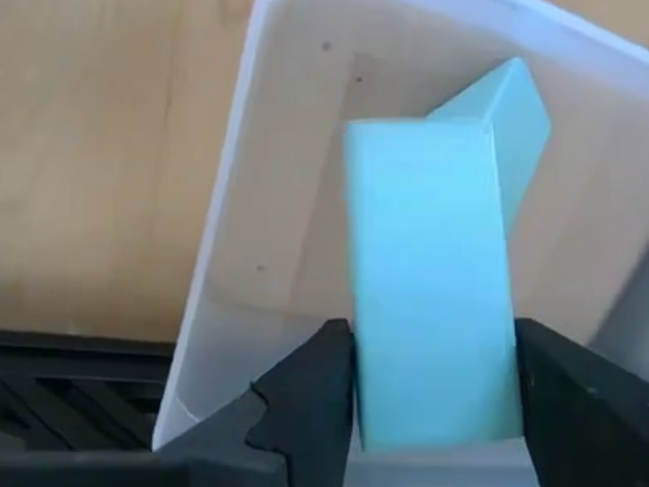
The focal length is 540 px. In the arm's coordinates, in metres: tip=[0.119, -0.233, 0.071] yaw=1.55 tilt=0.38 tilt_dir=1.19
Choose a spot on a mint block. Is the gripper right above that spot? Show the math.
Mint block: pixel (431, 272)
Going straight down, the gripper lands at: (426, 345)
Gap right in the image ≈ -0.002 m
Gap up in the image ≈ 0.021 m
Image right, in the arm's axes = (cos(yaw), sin(yaw)) = (cos(1.55), sin(1.55)) = (0.021, 1.000)
Image up, in the arm's axes = (-sin(yaw), cos(yaw)) = (-1.000, 0.021)
Move = gap right · image right + gap up · image up = -0.002 · (0.021, 1.000) + 0.021 · (-1.000, 0.021) = (-0.021, -0.002) m
Target = tip + move = (0.119, -0.233) + (-0.021, -0.002) = (0.098, -0.235) m
Distance to move = √((-0.021)² + (-0.002)²) = 0.021 m
Lined up (within 0.02 m)? 0.021 ≥ 0.02, so no
